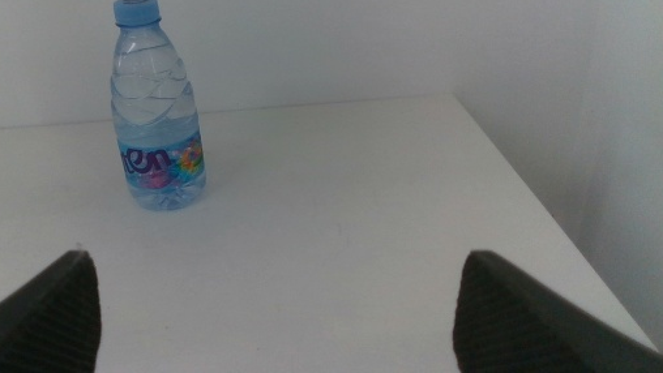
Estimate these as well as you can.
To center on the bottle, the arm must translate left.
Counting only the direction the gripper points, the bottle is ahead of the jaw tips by three hundred twenty-one millimetres.
